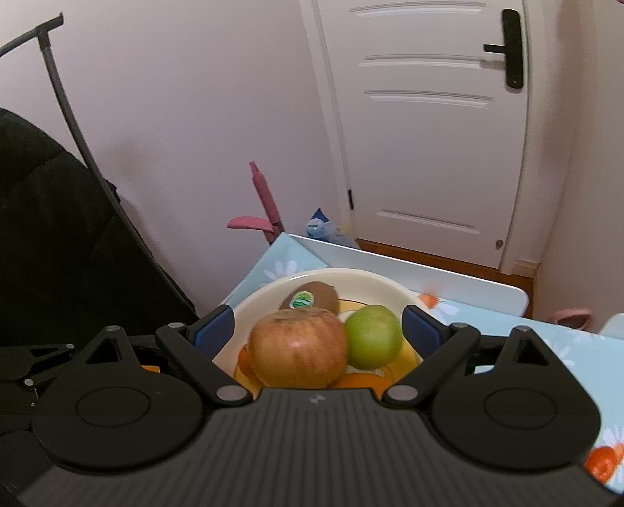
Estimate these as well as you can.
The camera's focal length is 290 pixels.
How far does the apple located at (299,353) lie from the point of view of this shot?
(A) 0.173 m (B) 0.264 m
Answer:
A
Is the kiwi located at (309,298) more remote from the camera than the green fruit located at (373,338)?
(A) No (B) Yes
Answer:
B
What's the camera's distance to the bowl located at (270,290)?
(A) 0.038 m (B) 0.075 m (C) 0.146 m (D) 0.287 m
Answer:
D
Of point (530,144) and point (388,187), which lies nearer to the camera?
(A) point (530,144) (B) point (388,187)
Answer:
A
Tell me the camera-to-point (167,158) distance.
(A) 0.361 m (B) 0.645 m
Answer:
B
